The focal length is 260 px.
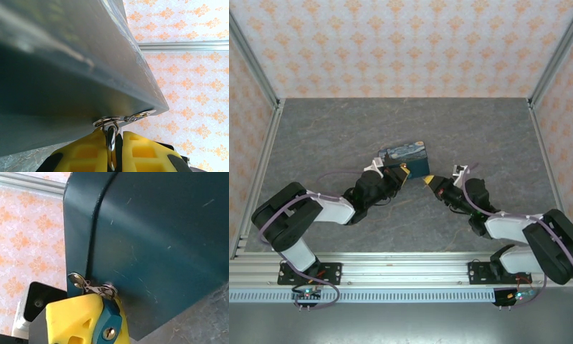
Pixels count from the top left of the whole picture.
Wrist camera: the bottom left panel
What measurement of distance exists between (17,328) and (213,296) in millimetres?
178

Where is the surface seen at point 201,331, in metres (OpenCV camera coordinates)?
(0.082, 0.070, 0.240)

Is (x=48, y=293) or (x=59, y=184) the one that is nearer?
(x=48, y=293)

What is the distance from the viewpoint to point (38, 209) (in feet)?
2.746

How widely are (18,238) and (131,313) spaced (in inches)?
27.20

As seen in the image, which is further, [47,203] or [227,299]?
[47,203]

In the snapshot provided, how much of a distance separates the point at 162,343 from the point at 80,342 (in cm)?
18.3

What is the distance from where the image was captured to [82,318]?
0.484 feet

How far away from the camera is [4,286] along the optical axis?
2.410 feet

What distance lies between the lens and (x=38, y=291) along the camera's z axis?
234 mm

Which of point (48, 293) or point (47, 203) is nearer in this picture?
point (48, 293)

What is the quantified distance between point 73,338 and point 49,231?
71.1 centimetres

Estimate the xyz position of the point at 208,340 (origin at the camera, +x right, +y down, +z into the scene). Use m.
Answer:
(0.085, 0.075, 0.228)

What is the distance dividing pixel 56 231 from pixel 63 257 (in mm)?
88

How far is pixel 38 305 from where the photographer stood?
0.748 ft

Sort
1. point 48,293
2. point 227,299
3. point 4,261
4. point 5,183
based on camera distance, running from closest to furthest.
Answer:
point 227,299 → point 48,293 → point 4,261 → point 5,183

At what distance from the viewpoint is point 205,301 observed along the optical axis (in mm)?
241

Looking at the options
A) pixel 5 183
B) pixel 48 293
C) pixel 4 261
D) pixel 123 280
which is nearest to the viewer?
pixel 123 280

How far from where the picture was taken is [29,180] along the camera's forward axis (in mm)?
829

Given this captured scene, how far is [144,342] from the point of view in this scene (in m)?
0.356

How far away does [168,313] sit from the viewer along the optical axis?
14.7 cm

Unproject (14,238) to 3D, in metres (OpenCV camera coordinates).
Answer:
(-0.301, -0.059, 0.786)

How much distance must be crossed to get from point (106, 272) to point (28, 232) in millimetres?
714
